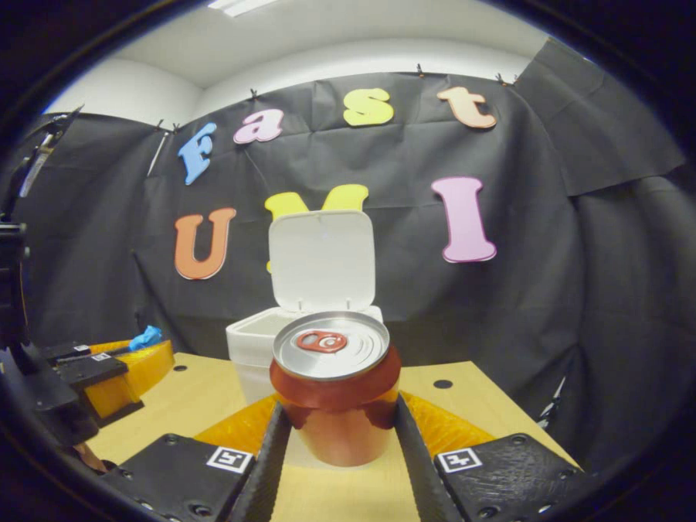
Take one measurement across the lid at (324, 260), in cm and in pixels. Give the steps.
Physical span ≈ 19.1 cm
Endpoints: (271, 263), (374, 258)
Span in the image = √((374 − 271)² + (263 − 258)²) = 103 px
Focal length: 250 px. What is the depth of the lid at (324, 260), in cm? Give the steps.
Depth = focal length × physical span ÷ span in the image = 250 × 19.1 ÷ 103 = 46.4 cm
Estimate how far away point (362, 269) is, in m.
0.429
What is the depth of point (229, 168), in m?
0.808
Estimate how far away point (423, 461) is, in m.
0.064
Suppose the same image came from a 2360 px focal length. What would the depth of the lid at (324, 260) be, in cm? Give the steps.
Depth = focal length × physical span ÷ span in the image = 2360 × 19.1 ÷ 103 = 437.6 cm
